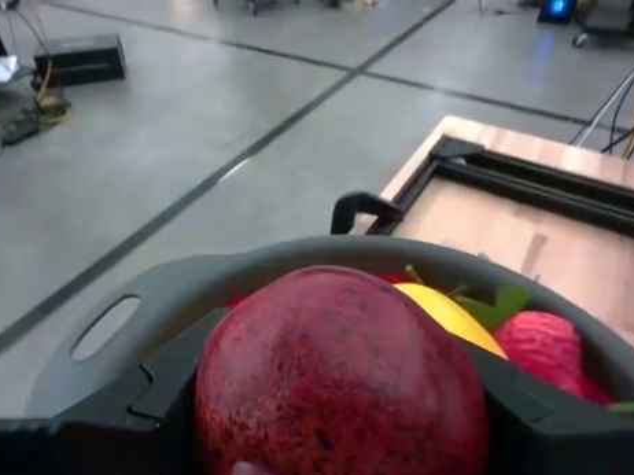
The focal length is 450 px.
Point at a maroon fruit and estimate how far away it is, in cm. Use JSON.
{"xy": [341, 402], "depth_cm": 6.0}
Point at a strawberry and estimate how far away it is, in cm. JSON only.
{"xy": [538, 341], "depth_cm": 15.3}
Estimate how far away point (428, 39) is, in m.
3.270
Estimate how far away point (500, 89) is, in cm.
265.3
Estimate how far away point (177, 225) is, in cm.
187.9
